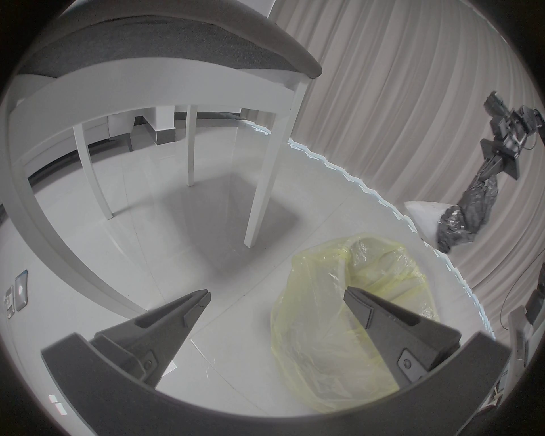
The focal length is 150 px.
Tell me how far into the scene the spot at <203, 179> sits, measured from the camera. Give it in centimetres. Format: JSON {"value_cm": 60.9}
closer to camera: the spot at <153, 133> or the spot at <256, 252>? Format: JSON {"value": "spot at <256, 252>"}
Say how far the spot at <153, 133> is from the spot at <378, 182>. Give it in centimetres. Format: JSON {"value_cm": 178.4}
